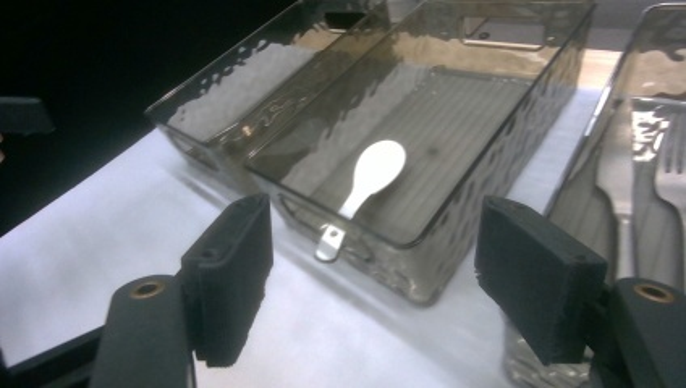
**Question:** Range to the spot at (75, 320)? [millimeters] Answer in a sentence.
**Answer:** The z-distance from the camera to the spot at (75, 320) is 313 millimetres.

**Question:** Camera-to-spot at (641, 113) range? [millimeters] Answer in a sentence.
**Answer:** The spot at (641, 113) sits 279 millimetres from the camera.

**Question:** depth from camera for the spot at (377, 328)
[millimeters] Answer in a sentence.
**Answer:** Relative to the camera, the spot at (377, 328) sits at a depth of 230 millimetres.

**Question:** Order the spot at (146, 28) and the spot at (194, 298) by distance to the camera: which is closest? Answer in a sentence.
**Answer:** The nearer to the camera, of the spot at (146, 28) and the spot at (194, 298), is the spot at (194, 298).

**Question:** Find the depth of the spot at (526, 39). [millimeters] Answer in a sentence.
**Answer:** The spot at (526, 39) lies at roughly 324 millimetres from the camera.

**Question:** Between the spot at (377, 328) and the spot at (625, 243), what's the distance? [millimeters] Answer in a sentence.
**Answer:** Between the spot at (377, 328) and the spot at (625, 243), the distance is 163 millimetres.

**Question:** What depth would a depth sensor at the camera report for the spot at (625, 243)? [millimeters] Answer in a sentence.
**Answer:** From the viewpoint of this photo, the spot at (625, 243) is 216 millimetres away.

